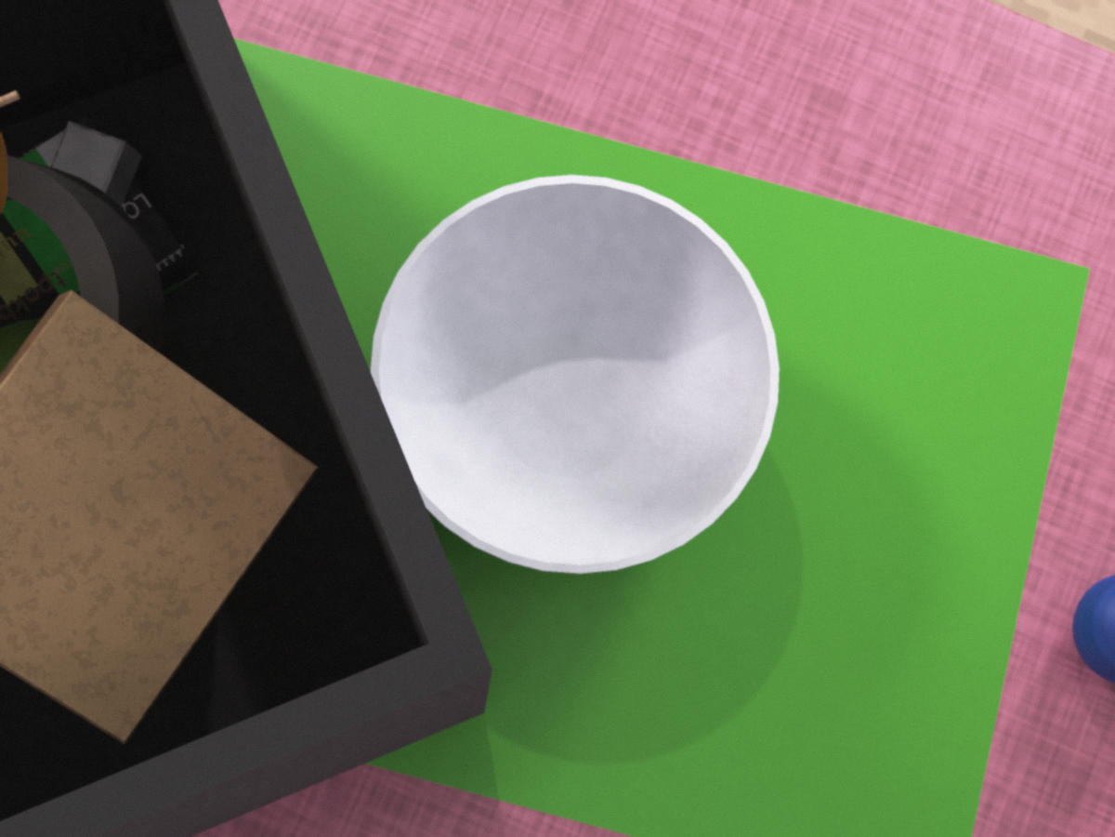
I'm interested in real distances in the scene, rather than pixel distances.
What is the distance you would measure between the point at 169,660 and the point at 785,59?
1.218ft

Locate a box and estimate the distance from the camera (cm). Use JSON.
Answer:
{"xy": [122, 512], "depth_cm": 52.7}

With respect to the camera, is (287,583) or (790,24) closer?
(287,583)

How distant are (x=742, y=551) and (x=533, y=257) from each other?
141 mm

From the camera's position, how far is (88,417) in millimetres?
523

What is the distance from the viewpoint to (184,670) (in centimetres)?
67.9

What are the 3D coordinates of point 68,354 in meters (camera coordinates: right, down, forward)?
(-0.141, -0.018, 0.521)

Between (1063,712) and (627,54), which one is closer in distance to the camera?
(1063,712)

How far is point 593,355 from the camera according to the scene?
2.335 ft

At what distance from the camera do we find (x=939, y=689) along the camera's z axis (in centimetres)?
69.5

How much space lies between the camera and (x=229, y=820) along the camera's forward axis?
671mm

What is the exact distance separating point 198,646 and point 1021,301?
35.3cm

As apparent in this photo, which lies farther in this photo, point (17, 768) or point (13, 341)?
point (17, 768)

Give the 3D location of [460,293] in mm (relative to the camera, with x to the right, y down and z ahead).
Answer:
(-37, -48, 694)

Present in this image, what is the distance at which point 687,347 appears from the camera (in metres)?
0.70

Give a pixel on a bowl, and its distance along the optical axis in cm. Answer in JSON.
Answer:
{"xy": [576, 373], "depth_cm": 71.0}

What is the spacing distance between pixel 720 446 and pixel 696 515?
1.36 inches

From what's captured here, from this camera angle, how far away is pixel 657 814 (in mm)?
680

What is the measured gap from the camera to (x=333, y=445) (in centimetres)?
70.0
